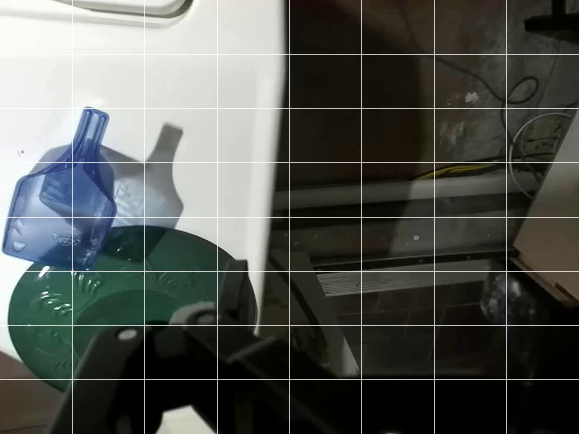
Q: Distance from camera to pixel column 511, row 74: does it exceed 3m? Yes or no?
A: no
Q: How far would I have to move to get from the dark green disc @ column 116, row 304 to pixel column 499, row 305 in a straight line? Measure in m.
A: Around 0.4m.
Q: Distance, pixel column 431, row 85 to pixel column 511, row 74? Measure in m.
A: About 0.3m, straight-line.
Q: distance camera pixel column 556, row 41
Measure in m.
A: Close to 1.4m.
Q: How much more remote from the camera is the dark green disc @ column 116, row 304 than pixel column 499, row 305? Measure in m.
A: 0.3m.
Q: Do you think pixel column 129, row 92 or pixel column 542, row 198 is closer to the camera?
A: Pixel column 129, row 92, I think.
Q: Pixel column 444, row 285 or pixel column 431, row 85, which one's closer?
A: Closer: pixel column 431, row 85
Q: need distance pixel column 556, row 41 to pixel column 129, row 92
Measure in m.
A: My estimate is 1.4m.
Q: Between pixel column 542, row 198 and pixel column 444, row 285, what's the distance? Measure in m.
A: approx 0.5m
